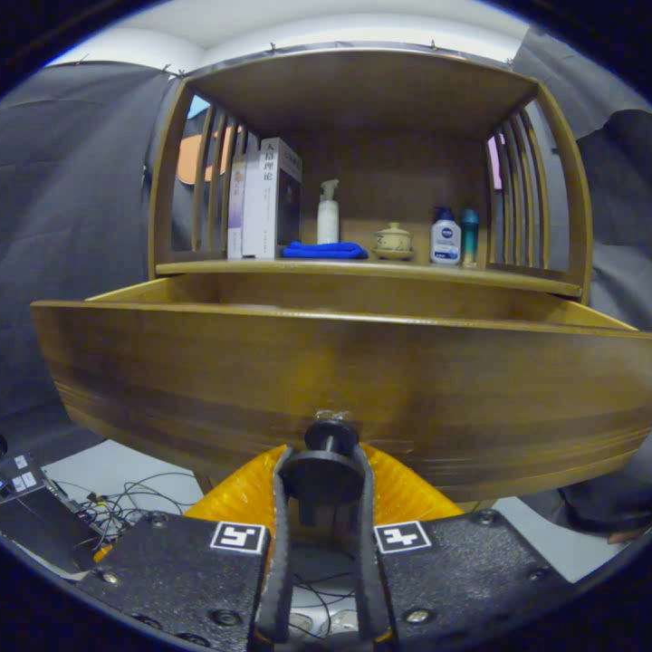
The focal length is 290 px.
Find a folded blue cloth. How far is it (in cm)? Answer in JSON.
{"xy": [324, 250], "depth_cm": 49.1}
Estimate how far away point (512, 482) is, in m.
0.139
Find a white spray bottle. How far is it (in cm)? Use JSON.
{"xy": [329, 213], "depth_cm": 55.3}
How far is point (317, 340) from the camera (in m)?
0.126
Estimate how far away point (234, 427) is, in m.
0.144
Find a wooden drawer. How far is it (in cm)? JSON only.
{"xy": [365, 380], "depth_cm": 12.9}
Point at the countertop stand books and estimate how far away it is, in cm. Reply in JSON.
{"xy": [265, 199], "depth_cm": 46.0}
